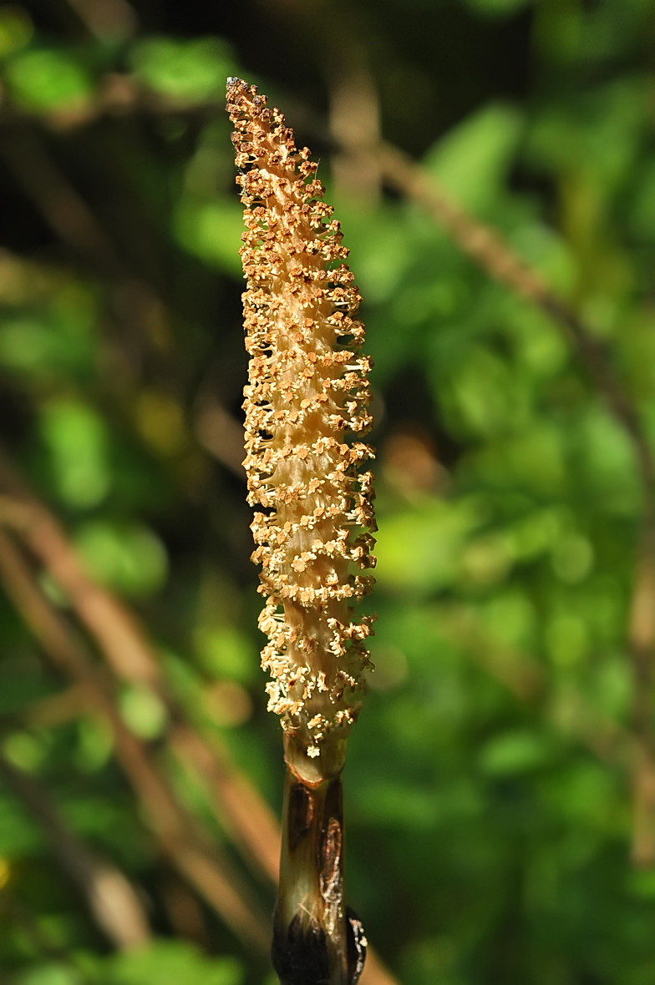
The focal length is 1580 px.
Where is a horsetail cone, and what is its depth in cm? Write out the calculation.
Pixel: (302, 438)
Opposite edges: (252, 88), (327, 773)
Size in pixels = √((327 - 252)² + (773 - 88)²) = 689 px
Real size ≈ 5.9 cm
Distance from the camera = focal length × real size / size in pixels = 1580 × 5.9 / 689 = 13.5 cm
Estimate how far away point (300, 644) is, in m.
0.137
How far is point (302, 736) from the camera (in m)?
0.138
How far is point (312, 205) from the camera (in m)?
0.134
